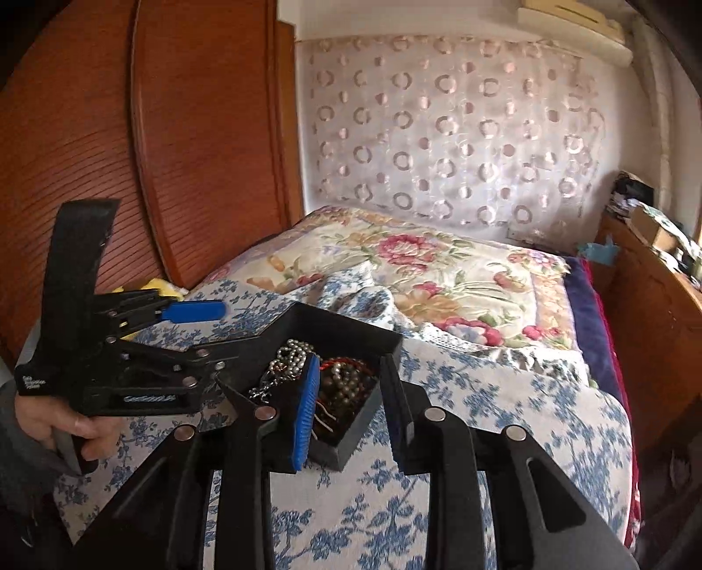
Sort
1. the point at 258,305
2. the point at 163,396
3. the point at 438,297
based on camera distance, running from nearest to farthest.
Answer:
the point at 163,396
the point at 258,305
the point at 438,297

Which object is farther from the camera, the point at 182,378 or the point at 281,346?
the point at 281,346

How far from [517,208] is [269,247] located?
1.694m

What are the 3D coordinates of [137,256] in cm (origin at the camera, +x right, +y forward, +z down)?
(-73.8, 71.8, -13.7)

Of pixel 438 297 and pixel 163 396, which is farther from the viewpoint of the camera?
pixel 438 297

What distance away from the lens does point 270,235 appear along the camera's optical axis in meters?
1.291

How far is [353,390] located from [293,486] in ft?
0.344

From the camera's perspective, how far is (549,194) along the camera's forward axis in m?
1.419

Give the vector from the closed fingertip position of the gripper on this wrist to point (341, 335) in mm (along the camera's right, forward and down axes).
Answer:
(-10, 150, 5)

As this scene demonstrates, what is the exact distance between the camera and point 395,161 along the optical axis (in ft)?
6.053

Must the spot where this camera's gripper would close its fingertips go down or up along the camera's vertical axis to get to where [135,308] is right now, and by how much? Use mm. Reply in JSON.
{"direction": "up", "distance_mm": 28}

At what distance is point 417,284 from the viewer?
915 millimetres

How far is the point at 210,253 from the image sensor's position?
39.65 inches

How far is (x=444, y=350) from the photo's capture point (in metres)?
0.300

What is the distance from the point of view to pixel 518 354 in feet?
1.875

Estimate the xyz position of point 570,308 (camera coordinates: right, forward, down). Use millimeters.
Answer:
(826, 764, 48)

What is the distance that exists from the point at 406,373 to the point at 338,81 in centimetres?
222.0

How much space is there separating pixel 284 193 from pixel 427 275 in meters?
0.867

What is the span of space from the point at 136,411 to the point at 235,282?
1.220 feet

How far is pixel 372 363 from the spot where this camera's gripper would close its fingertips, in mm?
142

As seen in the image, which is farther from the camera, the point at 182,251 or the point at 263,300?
the point at 182,251

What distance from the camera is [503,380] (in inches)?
10.04

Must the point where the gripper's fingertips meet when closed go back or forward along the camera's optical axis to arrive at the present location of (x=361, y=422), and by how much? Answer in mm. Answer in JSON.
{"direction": "forward", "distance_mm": 69}

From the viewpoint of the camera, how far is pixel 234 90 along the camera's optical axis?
0.815m

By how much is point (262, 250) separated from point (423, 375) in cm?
90.4

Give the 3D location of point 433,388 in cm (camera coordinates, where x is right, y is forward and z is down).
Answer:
(8.7, 26.0, 9.6)

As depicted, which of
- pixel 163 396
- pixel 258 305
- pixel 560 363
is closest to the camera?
pixel 163 396
